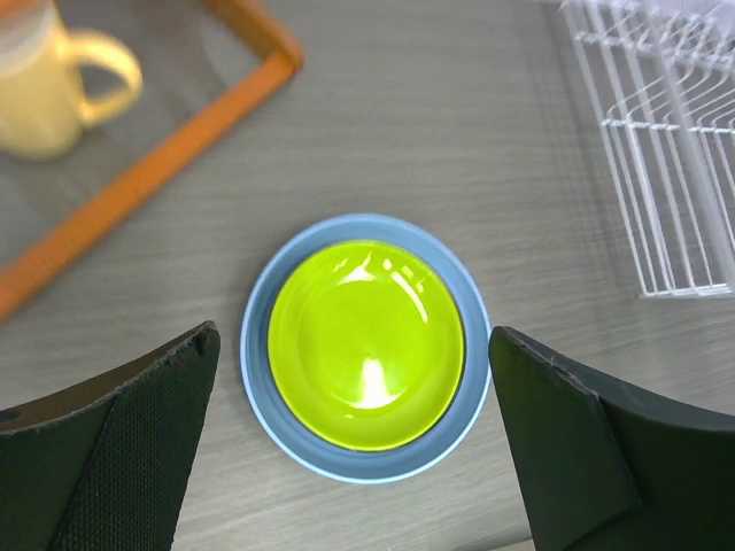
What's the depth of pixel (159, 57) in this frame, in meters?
Roughly 0.352 meters
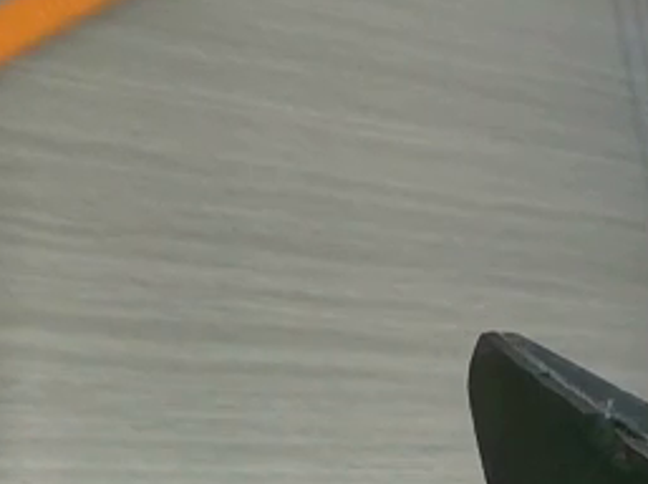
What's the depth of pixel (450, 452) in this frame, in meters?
Roughly 0.448 meters
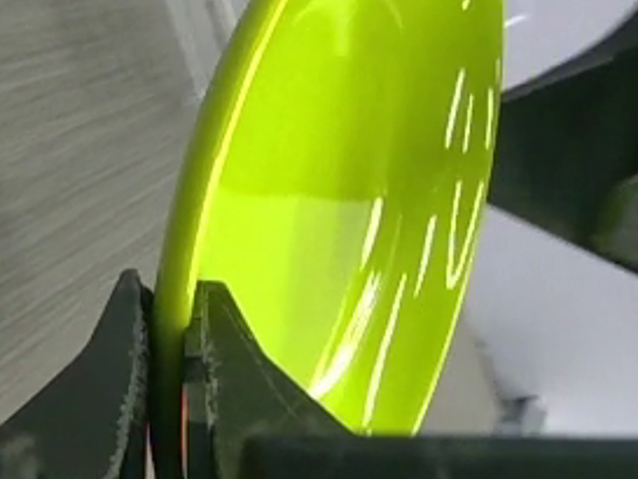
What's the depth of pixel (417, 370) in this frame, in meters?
Roughly 0.240 meters
